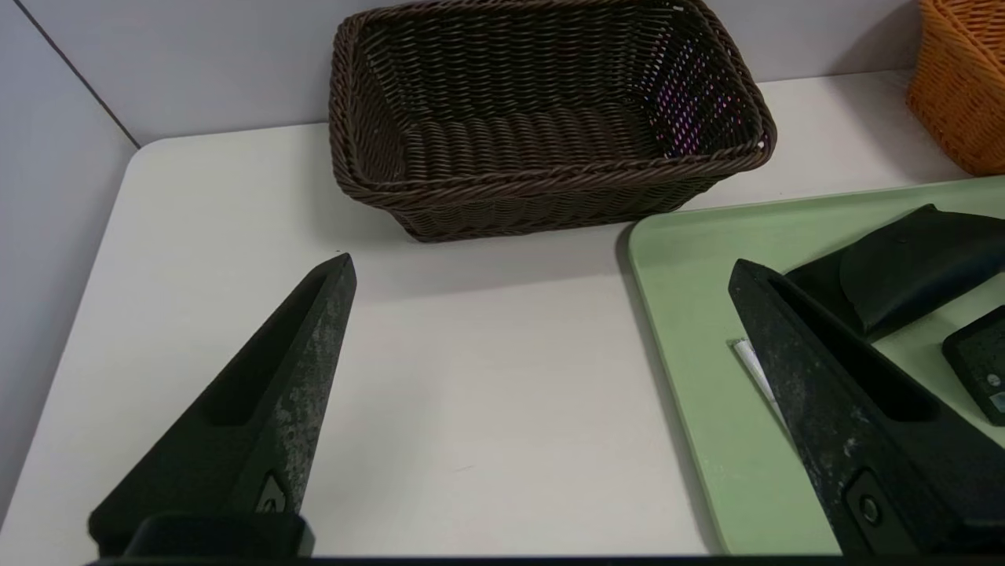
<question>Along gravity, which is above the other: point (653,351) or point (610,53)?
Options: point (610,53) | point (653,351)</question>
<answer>point (610,53)</answer>
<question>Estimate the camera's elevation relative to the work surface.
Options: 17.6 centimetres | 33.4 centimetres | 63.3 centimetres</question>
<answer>33.4 centimetres</answer>
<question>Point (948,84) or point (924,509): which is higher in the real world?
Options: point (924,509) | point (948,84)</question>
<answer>point (924,509)</answer>
